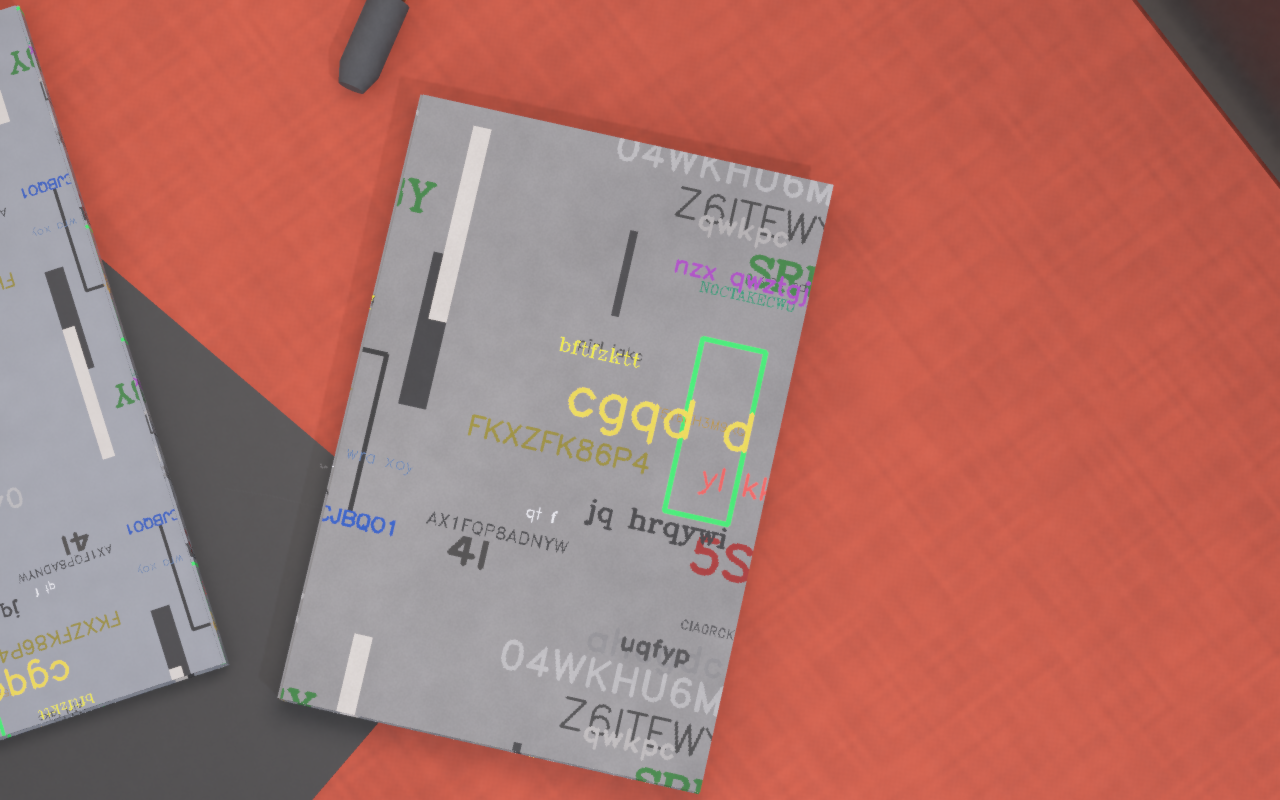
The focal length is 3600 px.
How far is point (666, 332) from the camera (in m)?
1.230
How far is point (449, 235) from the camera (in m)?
1.234
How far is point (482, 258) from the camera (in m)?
1.233
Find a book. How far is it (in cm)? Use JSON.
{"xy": [557, 444], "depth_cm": 122.4}
